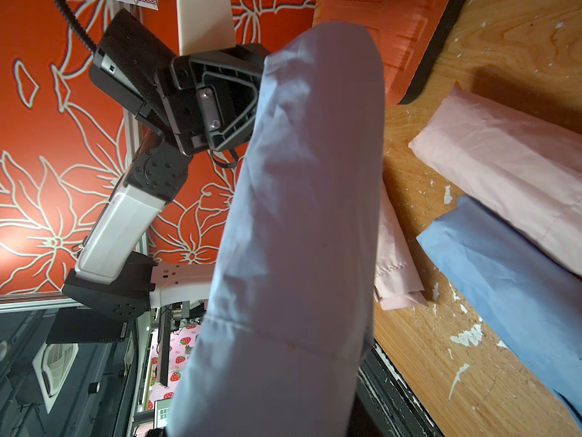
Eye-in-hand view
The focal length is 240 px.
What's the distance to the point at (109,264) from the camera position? 34.9 centimeters
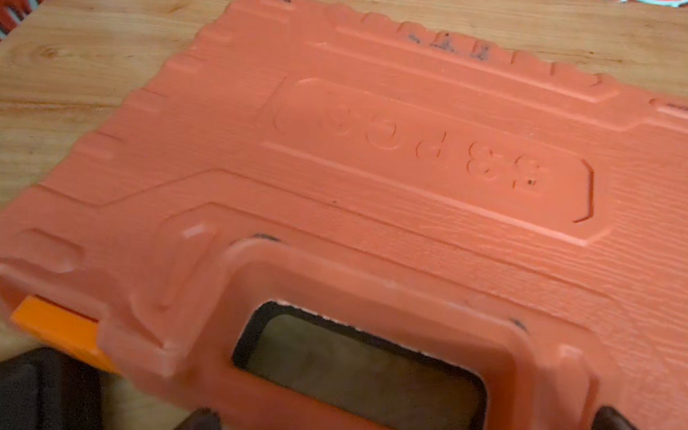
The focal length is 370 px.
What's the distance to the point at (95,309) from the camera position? 12.5 centimeters
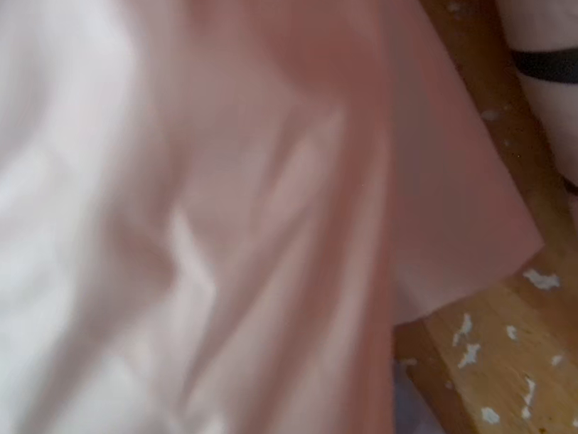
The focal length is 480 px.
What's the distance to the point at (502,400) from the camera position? 19.3 centimeters
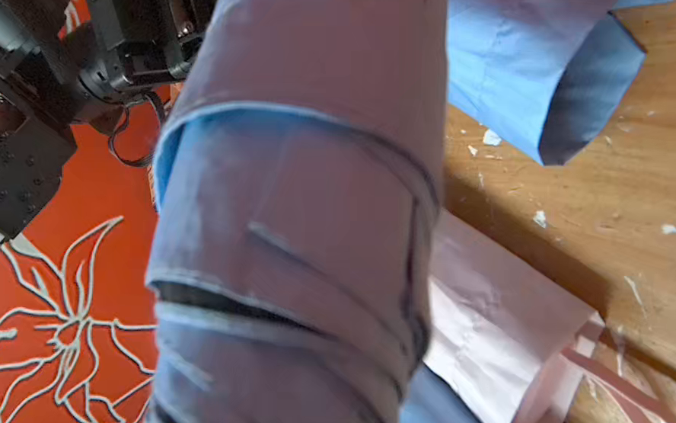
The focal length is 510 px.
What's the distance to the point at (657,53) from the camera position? 19.9 centimeters
